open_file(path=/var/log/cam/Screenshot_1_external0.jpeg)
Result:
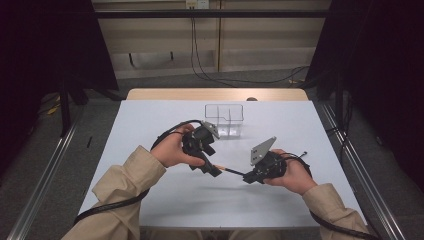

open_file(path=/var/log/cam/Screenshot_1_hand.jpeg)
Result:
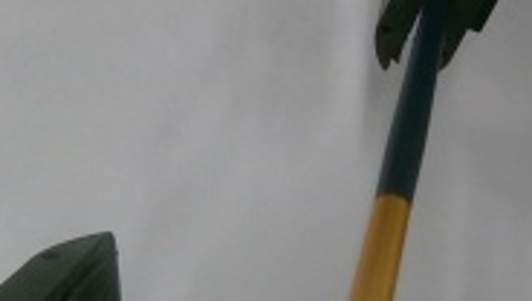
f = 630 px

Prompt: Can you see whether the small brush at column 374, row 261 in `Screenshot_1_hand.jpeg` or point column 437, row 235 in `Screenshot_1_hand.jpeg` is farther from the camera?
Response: point column 437, row 235 in `Screenshot_1_hand.jpeg`

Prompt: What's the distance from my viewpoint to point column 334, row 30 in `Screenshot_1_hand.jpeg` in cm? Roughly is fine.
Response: 23

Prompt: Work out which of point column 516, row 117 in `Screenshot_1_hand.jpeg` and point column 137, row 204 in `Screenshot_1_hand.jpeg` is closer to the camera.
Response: point column 137, row 204 in `Screenshot_1_hand.jpeg`

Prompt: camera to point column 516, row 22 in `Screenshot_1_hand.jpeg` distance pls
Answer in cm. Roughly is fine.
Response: 24

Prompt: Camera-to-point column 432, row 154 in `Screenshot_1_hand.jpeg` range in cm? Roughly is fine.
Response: 22

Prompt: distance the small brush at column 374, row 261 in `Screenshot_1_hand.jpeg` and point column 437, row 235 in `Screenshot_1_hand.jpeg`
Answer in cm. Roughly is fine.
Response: 11

